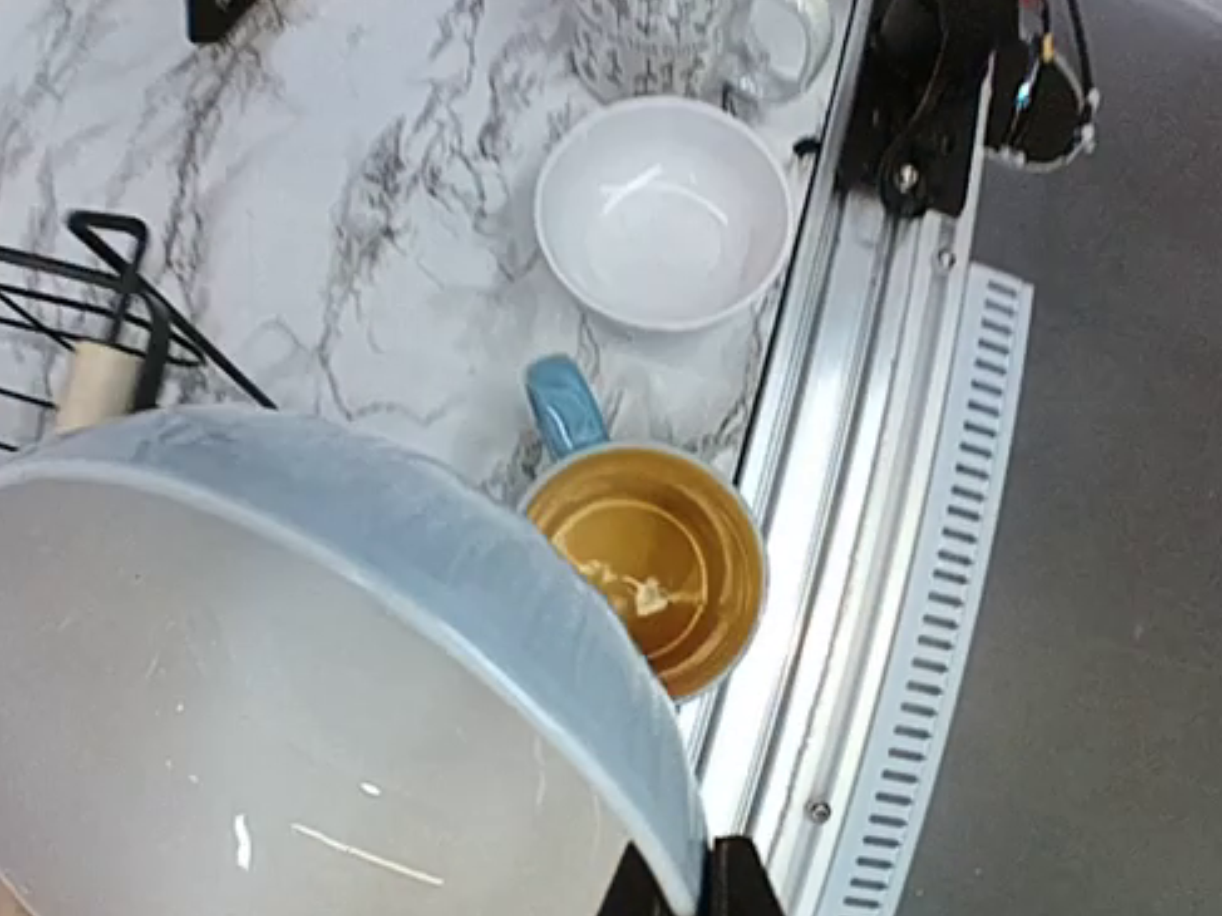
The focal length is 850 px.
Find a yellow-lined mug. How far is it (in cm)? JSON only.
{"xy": [658, 533], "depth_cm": 27.0}
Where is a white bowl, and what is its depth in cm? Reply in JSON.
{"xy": [663, 219], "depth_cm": 39.2}
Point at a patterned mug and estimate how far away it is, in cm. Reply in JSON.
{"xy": [693, 43], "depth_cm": 35.4}
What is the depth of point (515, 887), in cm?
12.4
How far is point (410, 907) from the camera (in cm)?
12.7
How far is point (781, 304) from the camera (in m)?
0.405
